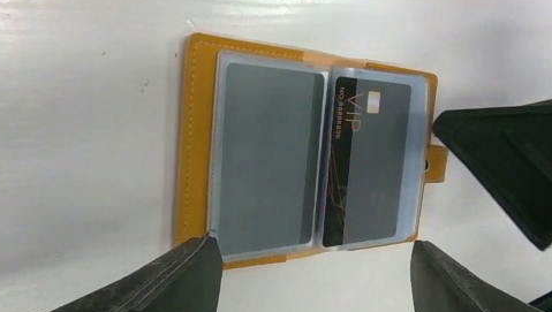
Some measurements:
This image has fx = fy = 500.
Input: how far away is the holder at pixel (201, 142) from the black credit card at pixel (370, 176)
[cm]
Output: The black credit card at pixel (370, 176) and the holder at pixel (201, 142) are 9.4 cm apart.
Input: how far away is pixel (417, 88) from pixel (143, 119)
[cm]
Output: Pixel (143, 119) and pixel (417, 88) are 14.9 cm apart.
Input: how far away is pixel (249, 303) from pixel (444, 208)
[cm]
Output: Pixel (444, 208) and pixel (249, 303) are 15.4 cm apart.
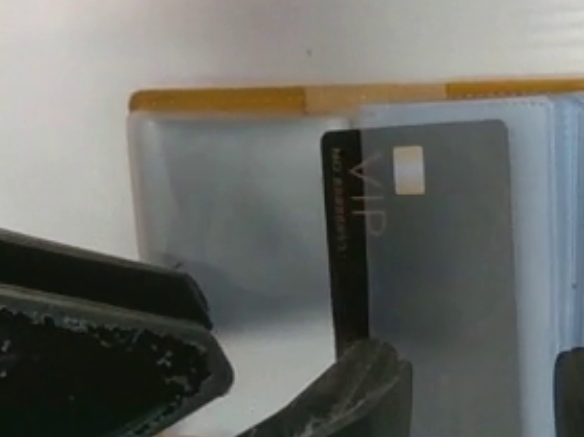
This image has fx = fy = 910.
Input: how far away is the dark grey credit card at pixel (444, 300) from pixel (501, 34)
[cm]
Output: Pixel (501, 34) and the dark grey credit card at pixel (444, 300) are 6.3 cm apart.
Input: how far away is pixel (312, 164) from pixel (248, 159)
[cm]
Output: Pixel (248, 159) and pixel (312, 164) are 2.6 cm apart.
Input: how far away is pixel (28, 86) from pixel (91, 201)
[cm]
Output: Pixel (91, 201) and pixel (28, 86) are 5.1 cm apart.
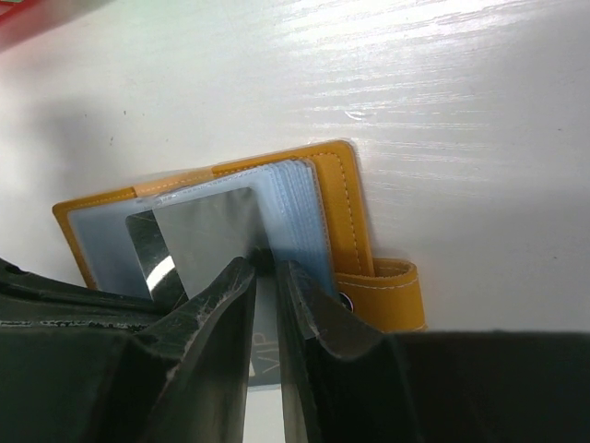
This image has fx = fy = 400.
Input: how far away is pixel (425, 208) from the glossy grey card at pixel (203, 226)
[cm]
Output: The glossy grey card at pixel (203, 226) and pixel (425, 208) are 8.5 cm apart.
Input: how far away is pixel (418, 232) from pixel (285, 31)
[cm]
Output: Pixel (285, 31) and pixel (418, 232) are 7.8 cm apart.
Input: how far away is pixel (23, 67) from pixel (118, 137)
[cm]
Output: Pixel (118, 137) and pixel (23, 67) are 7.3 cm apart.
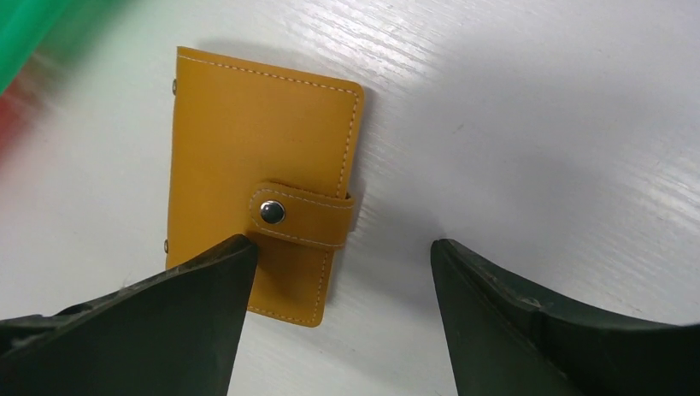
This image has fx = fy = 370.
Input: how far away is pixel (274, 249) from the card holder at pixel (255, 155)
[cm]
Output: The card holder at pixel (255, 155) and pixel (274, 249) are 3.9 cm apart.
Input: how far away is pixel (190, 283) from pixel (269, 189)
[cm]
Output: Pixel (269, 189) and pixel (190, 283) are 5.6 cm apart.
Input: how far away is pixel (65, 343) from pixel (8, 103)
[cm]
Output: Pixel (8, 103) and pixel (65, 343) are 19.9 cm apart.
